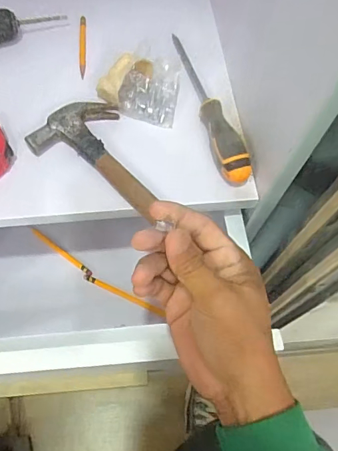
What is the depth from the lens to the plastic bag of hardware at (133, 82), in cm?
49.9
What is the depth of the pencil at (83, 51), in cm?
56.0
